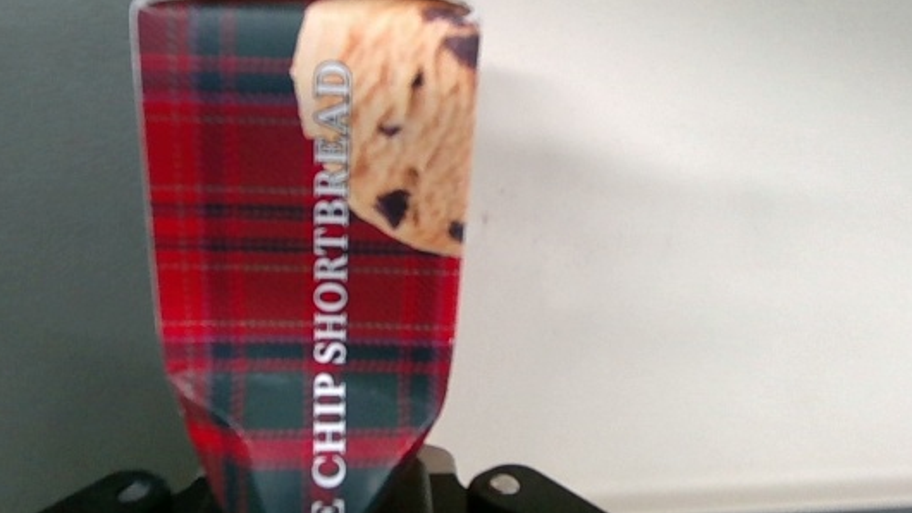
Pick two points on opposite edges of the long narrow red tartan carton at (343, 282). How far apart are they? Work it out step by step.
Real size ≈ 3.9 cm
Edges: (155, 289), (458, 278)
Apparent size = √((458 − 155)² + (289 − 278)²) = 303 px
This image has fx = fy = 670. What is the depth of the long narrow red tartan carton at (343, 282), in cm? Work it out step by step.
Depth = focal length × real size / apparent size = 670 × 3.9 / 303 = 8.6 cm
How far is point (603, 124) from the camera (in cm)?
28.3
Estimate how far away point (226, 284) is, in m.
0.085
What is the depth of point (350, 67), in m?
0.079
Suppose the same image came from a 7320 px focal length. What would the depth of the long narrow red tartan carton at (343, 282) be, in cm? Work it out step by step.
Depth = focal length × real size / apparent size = 7320 × 3.9 / 303 = 94.2 cm
